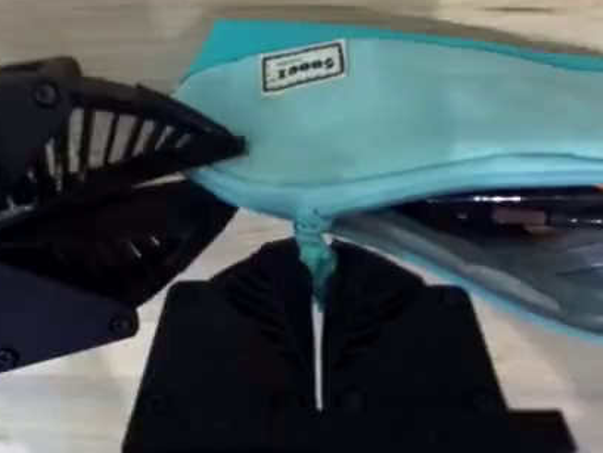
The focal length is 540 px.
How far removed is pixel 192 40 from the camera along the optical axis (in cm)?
24.7

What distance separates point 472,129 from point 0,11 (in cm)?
21.3

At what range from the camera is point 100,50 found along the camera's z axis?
25.1cm

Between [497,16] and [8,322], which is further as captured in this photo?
[497,16]

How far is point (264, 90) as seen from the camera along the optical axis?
21.4cm

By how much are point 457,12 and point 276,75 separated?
0.291 feet

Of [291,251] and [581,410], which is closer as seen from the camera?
[291,251]

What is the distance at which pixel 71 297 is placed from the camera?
0.546 ft

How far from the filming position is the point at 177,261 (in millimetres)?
185

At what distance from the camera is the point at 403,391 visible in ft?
0.36

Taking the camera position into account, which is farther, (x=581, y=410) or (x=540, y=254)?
(x=581, y=410)

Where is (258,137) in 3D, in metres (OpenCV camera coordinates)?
(-0.016, -0.034, 0.209)

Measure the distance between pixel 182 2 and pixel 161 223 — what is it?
0.11 metres

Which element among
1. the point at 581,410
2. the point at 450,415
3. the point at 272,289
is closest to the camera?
the point at 450,415

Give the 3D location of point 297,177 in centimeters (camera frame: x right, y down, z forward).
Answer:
(-0.2, -1.8, 19.7)

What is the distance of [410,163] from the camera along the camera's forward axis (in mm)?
190

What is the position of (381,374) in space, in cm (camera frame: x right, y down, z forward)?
(1.7, 3.1, 11.5)

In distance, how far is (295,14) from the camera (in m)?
0.24

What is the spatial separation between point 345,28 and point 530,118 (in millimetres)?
84

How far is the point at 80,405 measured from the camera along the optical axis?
1.231 feet

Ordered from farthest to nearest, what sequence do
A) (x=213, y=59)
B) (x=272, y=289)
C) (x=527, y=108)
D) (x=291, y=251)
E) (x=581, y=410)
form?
(x=581, y=410) → (x=213, y=59) → (x=527, y=108) → (x=291, y=251) → (x=272, y=289)

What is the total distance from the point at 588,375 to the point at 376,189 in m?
0.25

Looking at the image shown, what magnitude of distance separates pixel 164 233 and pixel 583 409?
12.59 inches
